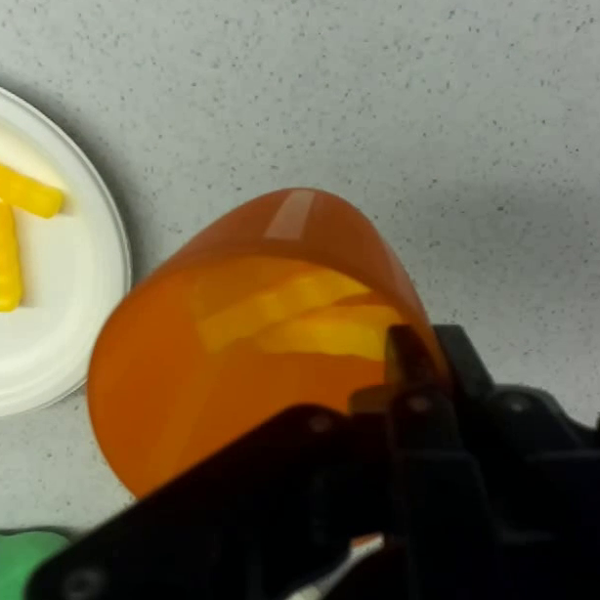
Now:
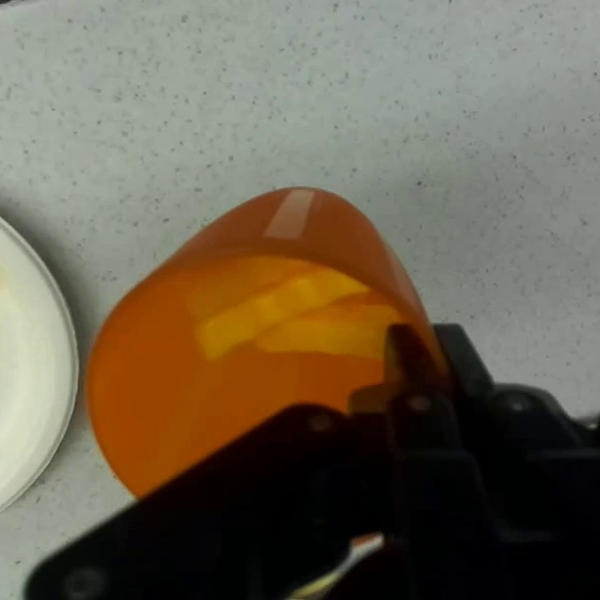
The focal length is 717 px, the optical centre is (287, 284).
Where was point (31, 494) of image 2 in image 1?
[71, 402]
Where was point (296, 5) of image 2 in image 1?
[410, 5]
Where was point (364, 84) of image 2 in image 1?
[464, 98]
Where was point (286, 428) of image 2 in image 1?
on the gripper
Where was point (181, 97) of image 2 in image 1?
[276, 75]
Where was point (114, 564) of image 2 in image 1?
on the gripper
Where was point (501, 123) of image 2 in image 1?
out of view
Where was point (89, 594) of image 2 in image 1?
on the gripper
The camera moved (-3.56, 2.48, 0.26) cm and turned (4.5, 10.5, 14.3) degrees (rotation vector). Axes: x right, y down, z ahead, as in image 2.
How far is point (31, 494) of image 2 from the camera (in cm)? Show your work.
Match in image 1: (71, 402)
Lens distortion: small
With the camera's turn undone = (71, 402) rotated by (-4.5, -10.5, -14.3) degrees = (-39, 543)
Shift in x = -39 - 31 = -70 px
Pixels from centre = -39 - 287 = -326 px
Depth = (focal length * move right - pixels from centre * move ahead) / shift = (717 * (-3.56) - (-326) * 0.26) / (-70) = (-2552.52 - (-84.76)) / (-70) = -2467.76 / (-70) = 35.3 cm
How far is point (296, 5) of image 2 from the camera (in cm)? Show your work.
Match in image 1: (410, 5)
Lens distortion: small
With the camera's turn undone = (410, 5) rotated by (-4.5, -10.5, -14.3) degrees = (214, 64)
Shift in x = 214 - 296 = -82 px
Pixels from centre = 214 - 287 = -73 px
Depth = (focal length * move right - pixels from centre * move ahead) / shift = (717 * (-3.56) - (-73) * 0.26) / (-82) = (-2552.52 - (-18.98)) / (-82) = -2533.54 / (-82) = 30.9 cm
